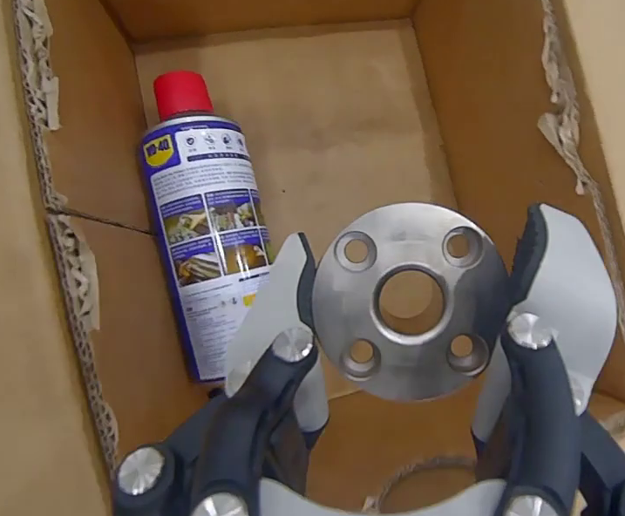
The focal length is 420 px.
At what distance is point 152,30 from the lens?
303 mm

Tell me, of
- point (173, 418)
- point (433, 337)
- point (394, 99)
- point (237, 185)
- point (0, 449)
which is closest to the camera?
point (433, 337)

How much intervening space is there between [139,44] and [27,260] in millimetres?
221

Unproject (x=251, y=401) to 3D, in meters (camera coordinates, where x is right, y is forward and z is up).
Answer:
(-0.012, 0.084, -0.027)

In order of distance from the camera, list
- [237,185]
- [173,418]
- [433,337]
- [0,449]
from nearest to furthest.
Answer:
[433,337] → [0,449] → [173,418] → [237,185]

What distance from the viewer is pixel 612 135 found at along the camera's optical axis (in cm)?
17.0

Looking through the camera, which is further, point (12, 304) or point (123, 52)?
point (123, 52)

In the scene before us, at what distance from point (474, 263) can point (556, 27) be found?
0.157m

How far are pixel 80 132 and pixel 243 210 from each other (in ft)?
0.299

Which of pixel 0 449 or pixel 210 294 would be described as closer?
pixel 0 449

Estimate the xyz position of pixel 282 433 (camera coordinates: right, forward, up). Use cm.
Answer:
(-0.6, 8.8, -3.5)

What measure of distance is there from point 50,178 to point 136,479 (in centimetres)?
12.7

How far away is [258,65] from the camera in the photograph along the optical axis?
31.9cm

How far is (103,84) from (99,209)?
8.1cm

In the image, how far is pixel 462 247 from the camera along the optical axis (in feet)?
0.355

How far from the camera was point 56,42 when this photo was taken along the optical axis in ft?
0.614

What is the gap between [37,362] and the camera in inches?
6.22

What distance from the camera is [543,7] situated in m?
0.178

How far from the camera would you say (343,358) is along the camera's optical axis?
109 mm

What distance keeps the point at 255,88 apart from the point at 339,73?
65 millimetres

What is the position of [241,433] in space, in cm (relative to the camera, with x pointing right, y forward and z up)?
(-1.2, 7.7, -3.1)

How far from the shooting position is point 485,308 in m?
0.103
